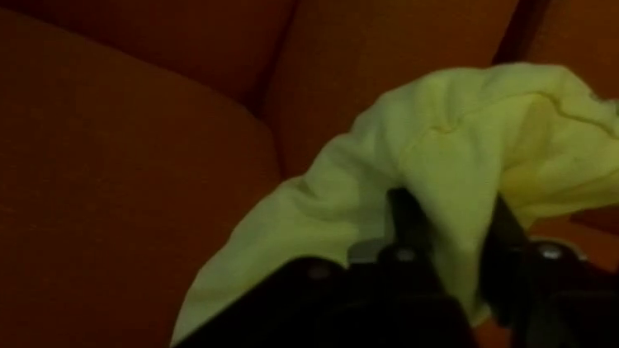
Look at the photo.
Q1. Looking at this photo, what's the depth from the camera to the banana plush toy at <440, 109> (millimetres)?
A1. 166 millimetres

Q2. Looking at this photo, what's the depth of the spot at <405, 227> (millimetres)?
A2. 144 millimetres

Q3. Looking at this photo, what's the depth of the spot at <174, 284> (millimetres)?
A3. 257 millimetres

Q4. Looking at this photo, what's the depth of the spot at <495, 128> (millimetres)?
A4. 158 millimetres

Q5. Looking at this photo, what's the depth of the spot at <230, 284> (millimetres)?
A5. 176 millimetres

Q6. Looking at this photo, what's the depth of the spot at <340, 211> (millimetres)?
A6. 175 millimetres

